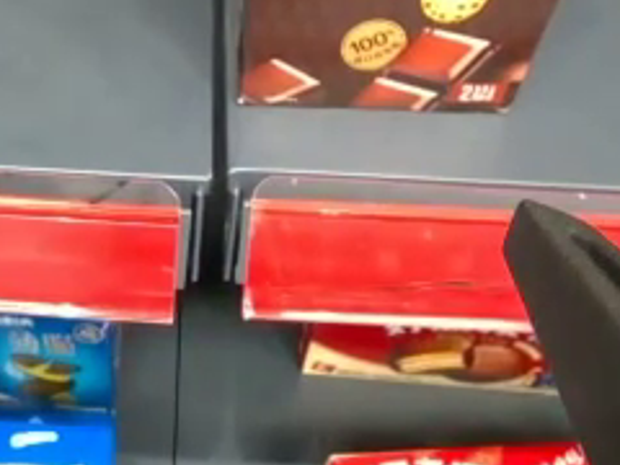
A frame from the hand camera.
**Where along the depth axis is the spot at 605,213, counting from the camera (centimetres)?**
Roughly 30 cm

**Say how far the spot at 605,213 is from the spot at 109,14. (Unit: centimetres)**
Roughly 19 cm

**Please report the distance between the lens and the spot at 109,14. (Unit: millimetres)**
Roughly 320 mm

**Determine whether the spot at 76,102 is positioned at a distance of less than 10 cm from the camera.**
Nope

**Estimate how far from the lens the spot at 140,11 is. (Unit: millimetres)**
Roughly 325 mm

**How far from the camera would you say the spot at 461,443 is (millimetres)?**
Roughly 717 mm

